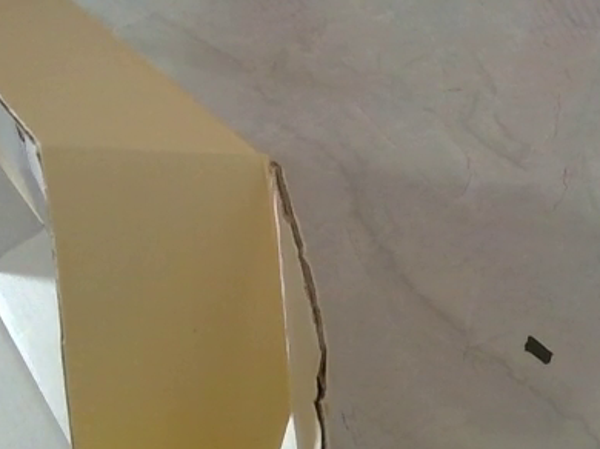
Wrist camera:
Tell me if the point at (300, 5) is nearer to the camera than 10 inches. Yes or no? no
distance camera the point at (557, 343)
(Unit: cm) 27.7
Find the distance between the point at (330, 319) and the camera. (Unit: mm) 283
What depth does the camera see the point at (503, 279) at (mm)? 310
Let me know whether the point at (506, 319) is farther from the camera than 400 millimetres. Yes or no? no
